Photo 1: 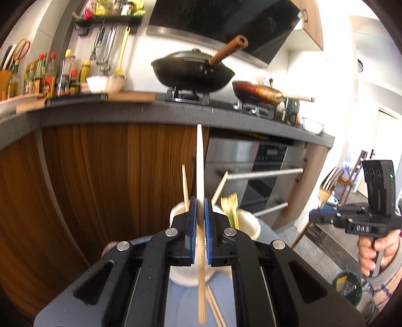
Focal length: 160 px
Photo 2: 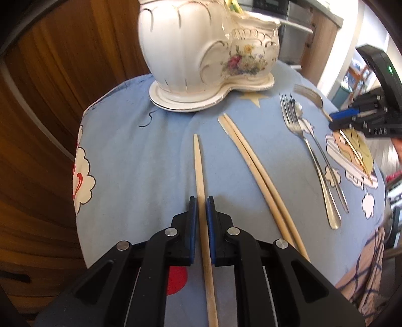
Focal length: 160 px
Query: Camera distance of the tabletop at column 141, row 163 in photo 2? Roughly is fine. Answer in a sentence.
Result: The distance from the camera to the tabletop at column 141, row 163 in photo 2 comes out to 14 cm.
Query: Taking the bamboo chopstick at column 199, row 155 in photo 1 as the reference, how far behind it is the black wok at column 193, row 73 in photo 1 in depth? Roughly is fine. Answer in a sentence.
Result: The black wok at column 193, row 73 in photo 1 is more remote from the camera than the bamboo chopstick at column 199, row 155 in photo 1 by 32 cm.
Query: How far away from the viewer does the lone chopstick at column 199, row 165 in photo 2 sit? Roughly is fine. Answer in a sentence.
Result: The depth of the lone chopstick at column 199, row 165 in photo 2 is 14 cm.
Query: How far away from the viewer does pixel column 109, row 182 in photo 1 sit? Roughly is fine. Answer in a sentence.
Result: The distance from the camera to pixel column 109, row 182 in photo 1 is 36 cm.
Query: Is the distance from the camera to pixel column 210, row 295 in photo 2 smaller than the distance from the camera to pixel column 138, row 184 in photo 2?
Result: Yes.
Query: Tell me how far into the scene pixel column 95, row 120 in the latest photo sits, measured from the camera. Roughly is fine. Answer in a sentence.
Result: The depth of pixel column 95, row 120 in the latest photo is 17 cm.
